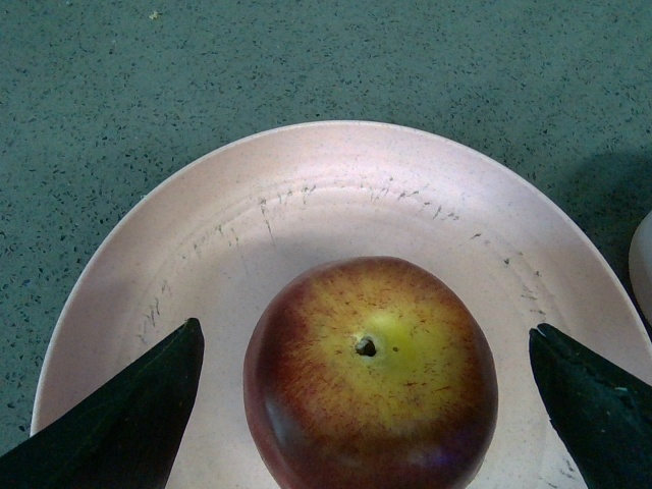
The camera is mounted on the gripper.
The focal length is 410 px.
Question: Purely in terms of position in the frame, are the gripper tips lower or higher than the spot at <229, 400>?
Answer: higher

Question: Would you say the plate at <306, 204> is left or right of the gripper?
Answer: left

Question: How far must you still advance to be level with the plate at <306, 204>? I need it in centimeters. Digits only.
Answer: 10

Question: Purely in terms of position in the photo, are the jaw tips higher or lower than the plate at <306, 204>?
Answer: lower

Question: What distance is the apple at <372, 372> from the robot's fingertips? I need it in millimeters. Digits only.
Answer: 9

